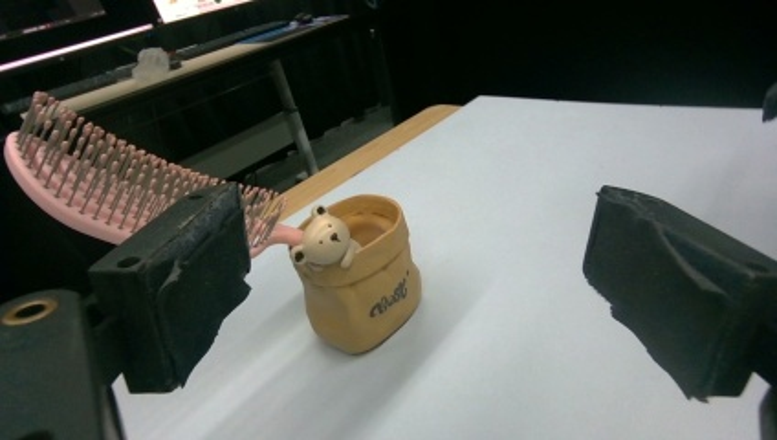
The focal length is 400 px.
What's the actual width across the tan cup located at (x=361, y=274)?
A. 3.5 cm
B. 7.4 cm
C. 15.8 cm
B.
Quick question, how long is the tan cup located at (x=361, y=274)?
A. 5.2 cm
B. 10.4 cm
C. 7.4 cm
B.
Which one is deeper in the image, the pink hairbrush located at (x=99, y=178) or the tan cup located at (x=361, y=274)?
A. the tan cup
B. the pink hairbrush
A.
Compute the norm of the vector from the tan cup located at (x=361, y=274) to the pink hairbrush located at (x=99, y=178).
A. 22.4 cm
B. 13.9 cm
B.
